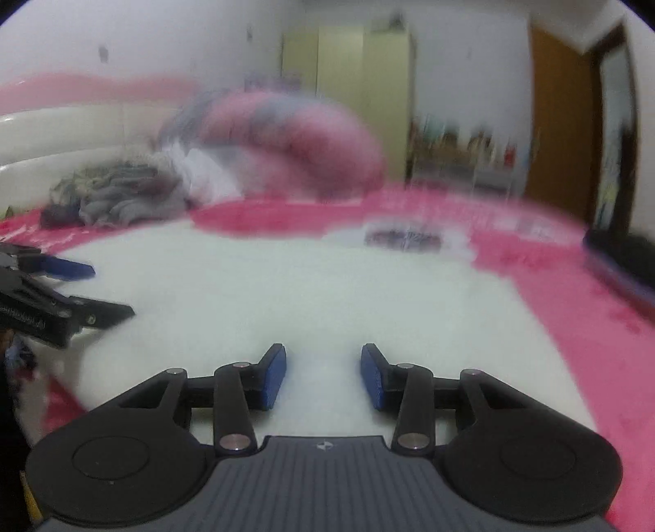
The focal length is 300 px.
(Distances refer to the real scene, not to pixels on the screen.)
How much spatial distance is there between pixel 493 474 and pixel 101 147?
1.434 metres

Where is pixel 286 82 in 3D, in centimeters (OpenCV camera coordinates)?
(-15.6, -81.1, 105.1)

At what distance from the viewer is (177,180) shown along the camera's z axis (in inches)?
24.08

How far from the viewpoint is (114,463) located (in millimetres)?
42

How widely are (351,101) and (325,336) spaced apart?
7.591 ft

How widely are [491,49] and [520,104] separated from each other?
55.9cm

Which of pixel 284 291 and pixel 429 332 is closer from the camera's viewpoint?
pixel 429 332

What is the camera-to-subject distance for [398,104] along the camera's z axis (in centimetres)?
193.3

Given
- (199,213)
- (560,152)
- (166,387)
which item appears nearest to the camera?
(166,387)

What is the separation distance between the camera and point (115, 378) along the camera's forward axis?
114mm

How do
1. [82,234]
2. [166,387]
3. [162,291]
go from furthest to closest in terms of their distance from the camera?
[82,234] > [162,291] > [166,387]

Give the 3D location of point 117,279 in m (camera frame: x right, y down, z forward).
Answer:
(-0.172, -0.002, 0.212)

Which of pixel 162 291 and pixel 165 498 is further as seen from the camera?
pixel 162 291

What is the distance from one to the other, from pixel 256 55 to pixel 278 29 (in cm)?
47.1

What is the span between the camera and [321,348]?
0.482 ft

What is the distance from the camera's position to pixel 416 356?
0.464 ft

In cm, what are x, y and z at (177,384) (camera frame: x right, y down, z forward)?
(-4.4, 3.1, 8.1)

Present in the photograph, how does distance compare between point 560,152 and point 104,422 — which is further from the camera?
point 560,152

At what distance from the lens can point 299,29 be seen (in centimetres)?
213.0

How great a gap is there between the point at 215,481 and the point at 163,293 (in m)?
0.174

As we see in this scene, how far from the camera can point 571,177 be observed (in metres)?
1.733

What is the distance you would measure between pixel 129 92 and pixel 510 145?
2.544 metres

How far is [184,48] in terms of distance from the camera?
3.985 ft
